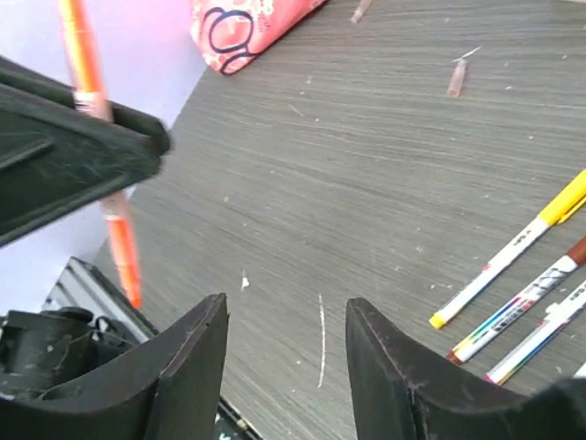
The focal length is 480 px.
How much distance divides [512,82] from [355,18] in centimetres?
22.6

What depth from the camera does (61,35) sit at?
0.65 m

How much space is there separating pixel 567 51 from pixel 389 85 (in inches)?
6.05

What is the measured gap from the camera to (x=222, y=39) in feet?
2.08

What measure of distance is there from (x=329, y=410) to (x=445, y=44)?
340mm

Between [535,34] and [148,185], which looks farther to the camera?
[148,185]

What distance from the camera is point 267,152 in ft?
1.78

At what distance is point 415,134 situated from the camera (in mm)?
421

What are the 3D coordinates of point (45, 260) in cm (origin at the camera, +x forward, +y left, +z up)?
(71.8, 37.9, -6.2)

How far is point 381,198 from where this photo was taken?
413 mm

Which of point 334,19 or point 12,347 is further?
point 334,19

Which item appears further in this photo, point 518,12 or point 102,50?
point 102,50

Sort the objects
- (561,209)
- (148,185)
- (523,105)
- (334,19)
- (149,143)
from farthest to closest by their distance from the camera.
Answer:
(148,185) → (334,19) → (523,105) → (561,209) → (149,143)

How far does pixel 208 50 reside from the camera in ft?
2.12

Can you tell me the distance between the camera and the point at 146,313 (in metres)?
0.56

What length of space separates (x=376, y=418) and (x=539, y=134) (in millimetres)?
319

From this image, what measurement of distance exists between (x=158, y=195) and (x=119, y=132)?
50.9 centimetres

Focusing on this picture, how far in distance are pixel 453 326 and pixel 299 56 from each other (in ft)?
1.29

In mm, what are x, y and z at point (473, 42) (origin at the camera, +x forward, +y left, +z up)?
(426, -158, 155)

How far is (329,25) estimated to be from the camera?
57.5 cm

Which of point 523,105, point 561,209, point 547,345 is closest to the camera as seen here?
point 547,345

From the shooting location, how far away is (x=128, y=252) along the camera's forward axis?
0.632 ft

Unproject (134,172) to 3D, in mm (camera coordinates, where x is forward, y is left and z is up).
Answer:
(168, 56, 17)
